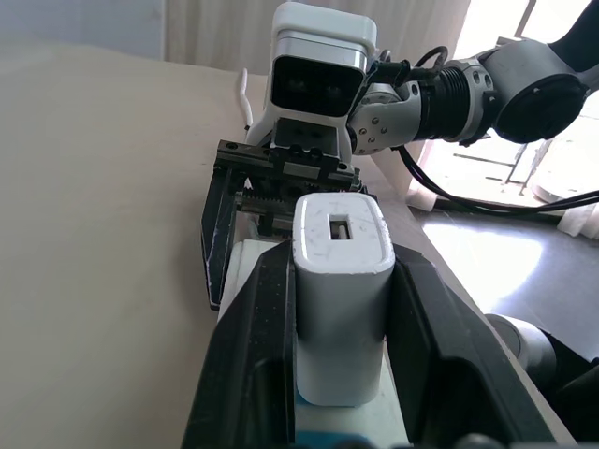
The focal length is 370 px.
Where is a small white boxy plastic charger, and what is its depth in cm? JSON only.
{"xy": [343, 281], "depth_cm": 7.9}
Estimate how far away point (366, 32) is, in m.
0.153
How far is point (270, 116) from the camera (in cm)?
20.0
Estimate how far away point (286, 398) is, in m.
0.062
